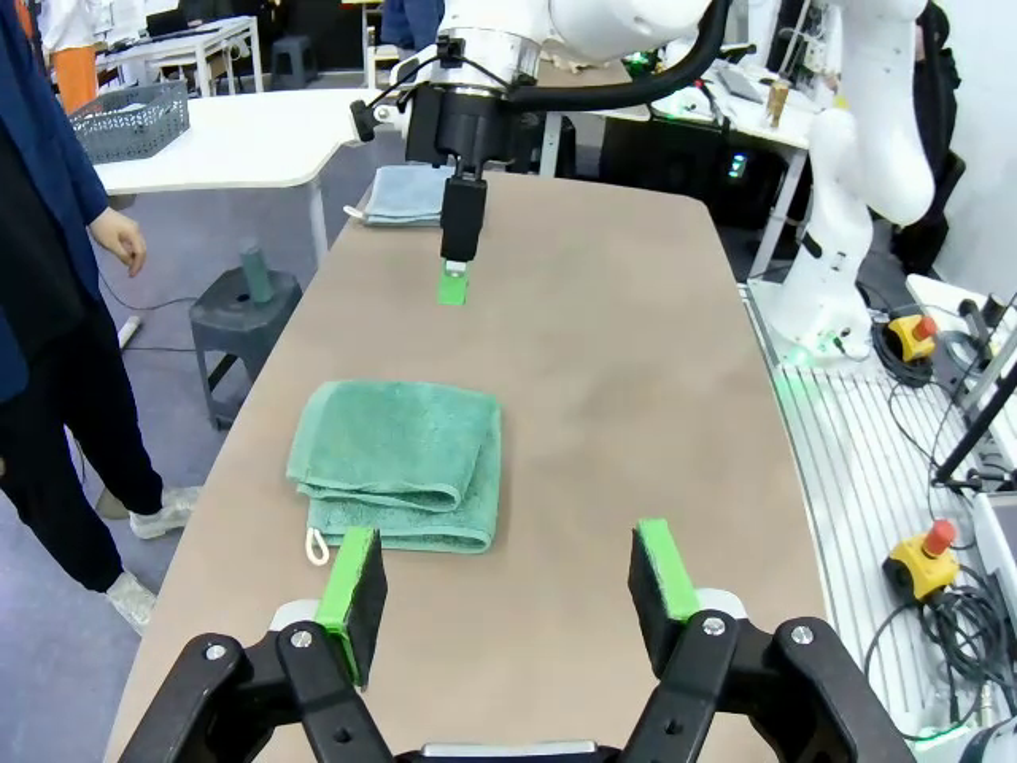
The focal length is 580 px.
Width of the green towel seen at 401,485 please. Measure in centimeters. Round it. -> About 20 cm
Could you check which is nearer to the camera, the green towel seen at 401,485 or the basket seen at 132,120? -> The green towel
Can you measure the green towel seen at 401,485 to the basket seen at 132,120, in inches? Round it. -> About 45 in
